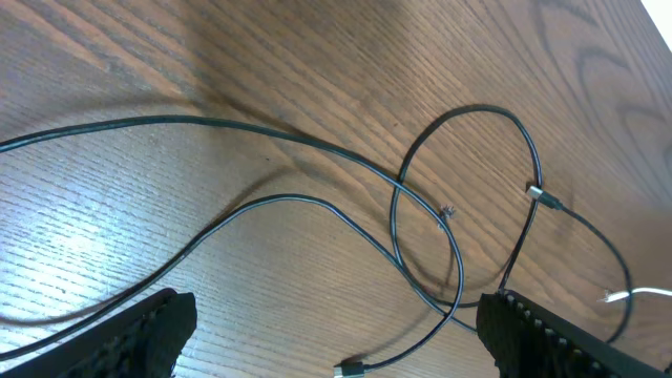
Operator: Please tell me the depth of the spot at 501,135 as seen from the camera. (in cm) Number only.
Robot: 33.4
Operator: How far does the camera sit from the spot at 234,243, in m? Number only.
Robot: 0.246
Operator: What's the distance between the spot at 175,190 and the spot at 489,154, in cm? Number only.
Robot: 27.9
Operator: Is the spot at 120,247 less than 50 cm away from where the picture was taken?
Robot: Yes
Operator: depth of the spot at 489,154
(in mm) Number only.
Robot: 332
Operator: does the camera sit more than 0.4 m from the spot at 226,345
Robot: No
